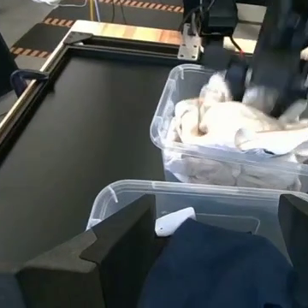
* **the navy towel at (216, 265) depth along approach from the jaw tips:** 14.0 centimetres.
